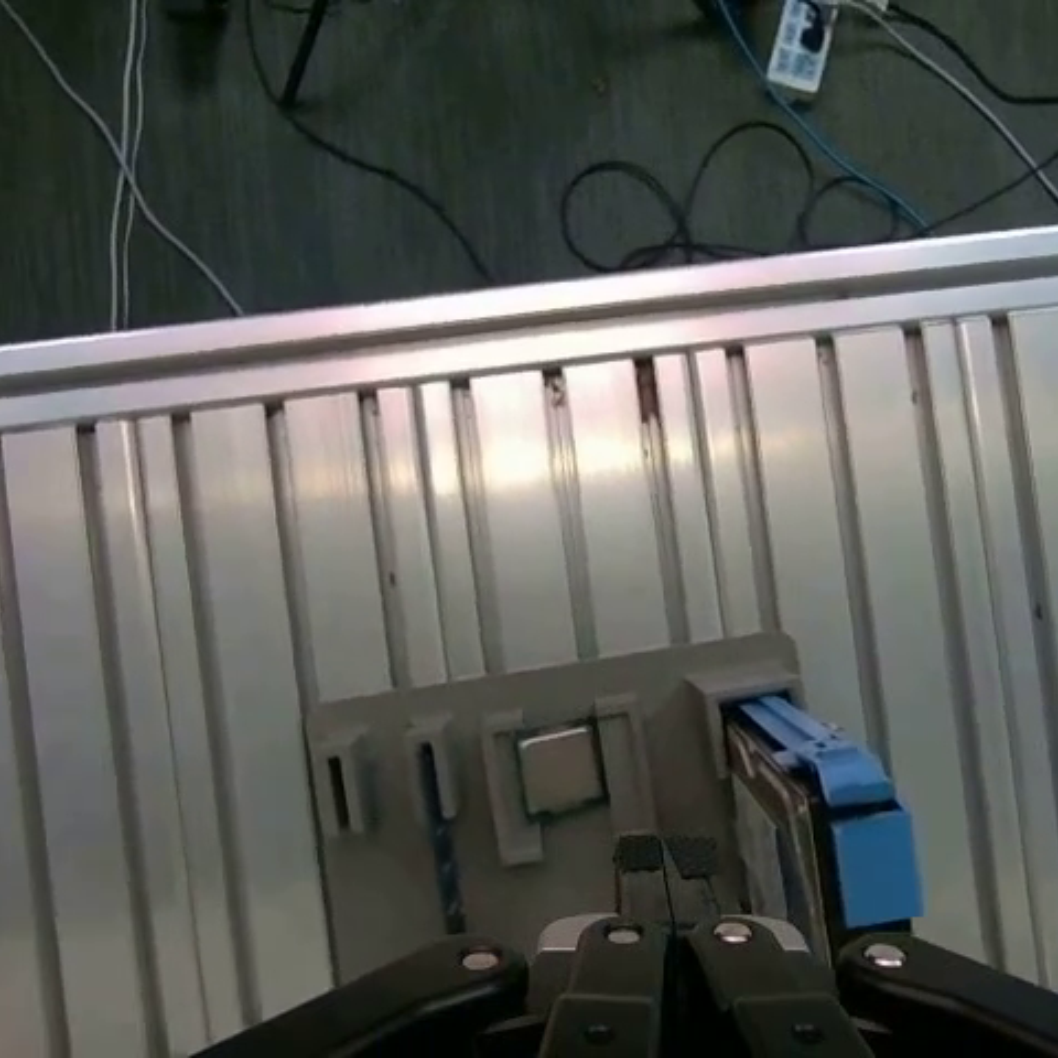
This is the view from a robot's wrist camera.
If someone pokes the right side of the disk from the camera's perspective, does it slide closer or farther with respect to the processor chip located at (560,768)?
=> Closer.
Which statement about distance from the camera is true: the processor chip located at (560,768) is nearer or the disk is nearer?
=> The disk is nearer.
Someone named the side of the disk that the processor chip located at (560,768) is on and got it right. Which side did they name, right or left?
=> Left.
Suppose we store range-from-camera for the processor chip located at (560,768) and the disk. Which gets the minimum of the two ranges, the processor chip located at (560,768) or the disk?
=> The disk.
